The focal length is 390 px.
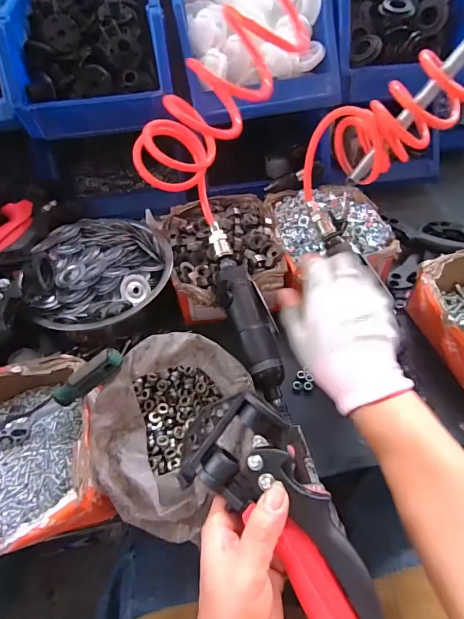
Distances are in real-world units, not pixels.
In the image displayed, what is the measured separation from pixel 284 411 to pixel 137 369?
15.0cm

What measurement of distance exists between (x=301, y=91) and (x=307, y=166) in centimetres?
12.3

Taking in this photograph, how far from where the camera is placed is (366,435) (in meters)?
0.317

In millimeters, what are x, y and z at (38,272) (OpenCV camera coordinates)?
(-202, -39, 407)

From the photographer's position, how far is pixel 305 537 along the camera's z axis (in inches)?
10.57

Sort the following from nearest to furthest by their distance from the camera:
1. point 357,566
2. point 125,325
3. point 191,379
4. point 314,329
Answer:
point 357,566 → point 314,329 → point 191,379 → point 125,325

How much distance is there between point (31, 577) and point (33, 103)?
870mm

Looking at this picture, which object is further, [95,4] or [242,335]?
[95,4]

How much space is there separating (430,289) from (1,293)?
0.461m

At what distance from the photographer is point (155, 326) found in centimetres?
51.0

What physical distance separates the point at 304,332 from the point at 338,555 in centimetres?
16.8

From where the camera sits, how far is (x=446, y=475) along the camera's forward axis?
284 millimetres

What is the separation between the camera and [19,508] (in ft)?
1.120

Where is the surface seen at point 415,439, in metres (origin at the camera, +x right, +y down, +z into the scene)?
(0.138, 0.098, 0.296)

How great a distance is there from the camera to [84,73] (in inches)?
19.17

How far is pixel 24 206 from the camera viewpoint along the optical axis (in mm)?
506

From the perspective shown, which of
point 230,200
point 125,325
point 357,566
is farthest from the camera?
point 230,200

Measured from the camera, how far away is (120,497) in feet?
1.085

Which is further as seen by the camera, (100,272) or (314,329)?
(100,272)

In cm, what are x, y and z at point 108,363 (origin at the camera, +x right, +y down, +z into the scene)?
(-10.8, 4.7, 34.4)

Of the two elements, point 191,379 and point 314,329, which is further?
point 191,379

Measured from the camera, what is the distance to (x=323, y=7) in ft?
1.600

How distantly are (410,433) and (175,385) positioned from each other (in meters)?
0.223
